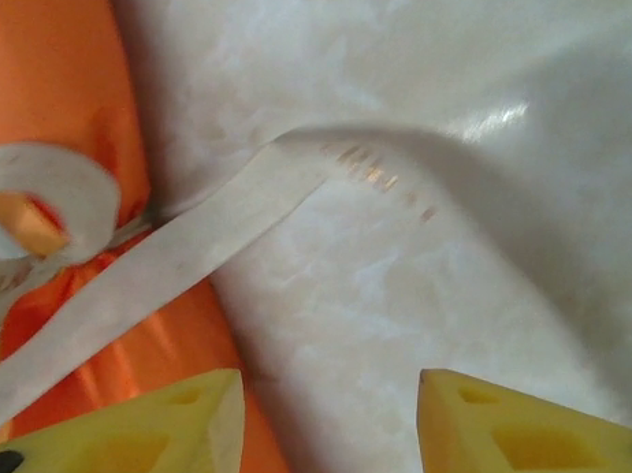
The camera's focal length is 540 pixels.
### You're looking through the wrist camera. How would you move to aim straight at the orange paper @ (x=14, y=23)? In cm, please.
left: 10.0 cm / up: 4.7 cm

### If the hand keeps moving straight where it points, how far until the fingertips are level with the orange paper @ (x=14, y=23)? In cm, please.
roughly 10.8 cm

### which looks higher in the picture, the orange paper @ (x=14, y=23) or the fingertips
the orange paper @ (x=14, y=23)

